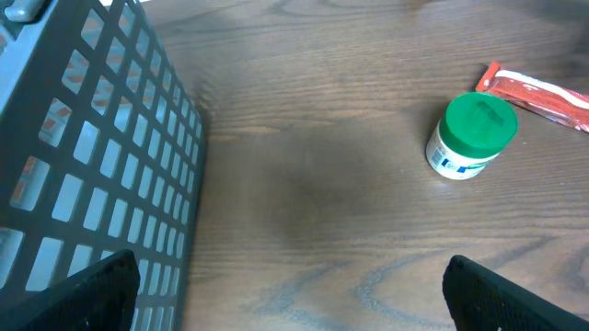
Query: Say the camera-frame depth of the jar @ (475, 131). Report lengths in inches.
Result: 11.3 inches
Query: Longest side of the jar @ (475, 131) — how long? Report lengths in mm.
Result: 99 millimetres
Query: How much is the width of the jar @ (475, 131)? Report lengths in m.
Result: 0.062 metres
